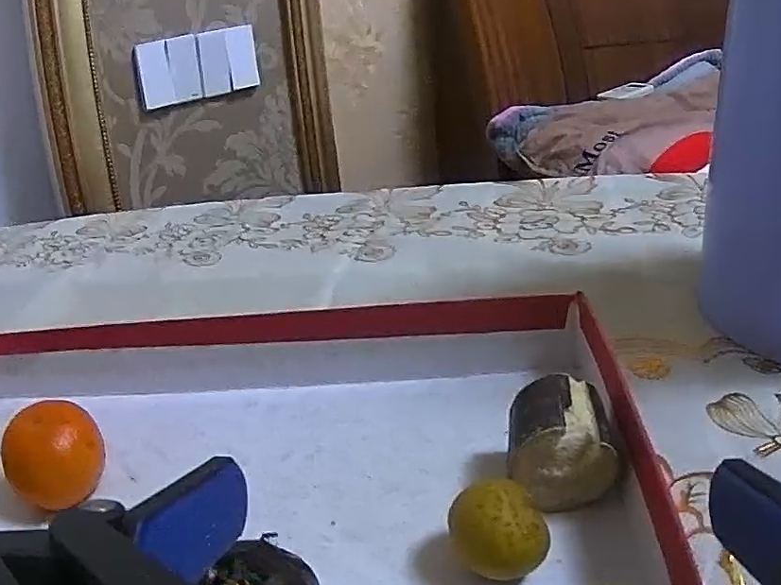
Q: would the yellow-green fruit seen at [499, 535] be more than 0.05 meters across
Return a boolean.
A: false
